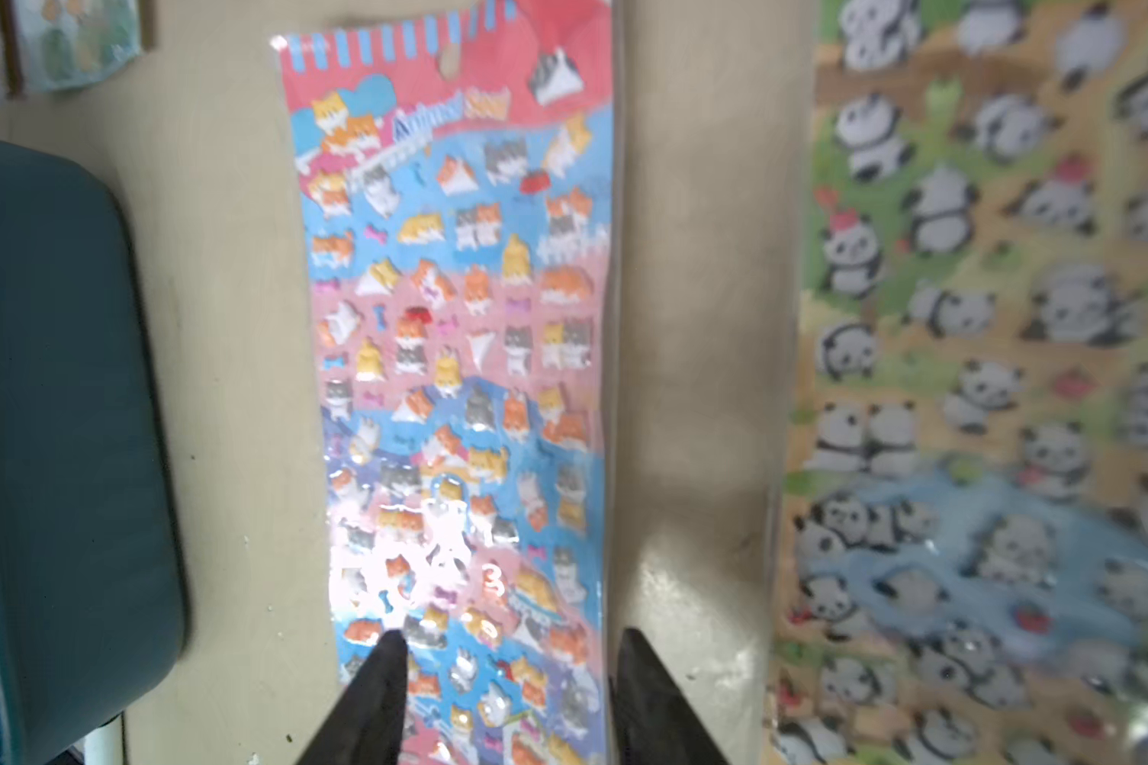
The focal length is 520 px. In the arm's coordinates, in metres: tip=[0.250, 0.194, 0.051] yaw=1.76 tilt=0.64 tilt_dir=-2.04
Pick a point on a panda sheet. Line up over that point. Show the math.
Panda sheet: at (1014, 319)
Where the gripper would land: (590, 581)
Offset right in the image ≈ 0.074 m
Offset up in the image ≈ 0.060 m
Image right, in the arm's axes = (cos(yaw), sin(yaw)) = (cos(1.76), sin(1.76)) = (-0.188, 0.982)
Image up, in the arm's axes = (-sin(yaw), cos(yaw)) = (-0.982, -0.188)
Move = offset right × image right + offset up × image up = 0.074 × (-0.188, 0.982) + 0.060 × (-0.982, -0.188) = (-0.073, 0.061) m
New position = tip + move = (0.250, 0.194) + (-0.073, 0.061) = (0.177, 0.255) m
Distance to move = √((-0.073)² + 0.061²) = 0.095 m
Already lined up (within 0.02 m)? 0.095 ≥ 0.02, so no
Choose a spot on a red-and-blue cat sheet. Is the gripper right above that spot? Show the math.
Red-and-blue cat sheet: at (460, 319)
Where the gripper would land: (590, 581)
Offset right in the image ≈ -0.034 m
Offset up in the image ≈ 0.061 m
Image right, in the arm's axes = (cos(yaw), sin(yaw)) = (cos(1.76), sin(1.76)) = (-0.188, 0.982)
Image up, in the arm's axes = (-sin(yaw), cos(yaw)) = (-0.982, -0.188)
Move = offset right × image right + offset up × image up = -0.034 × (-0.188, 0.982) + 0.061 × (-0.982, -0.188) = (-0.054, -0.045) m
New position = tip + move = (0.250, 0.194) + (-0.054, -0.045) = (0.196, 0.149) m
Distance to move = √((-0.054)² + (-0.045)²) = 0.070 m
Lined up (within 0.02 m)? 0.070 ≥ 0.02, so no
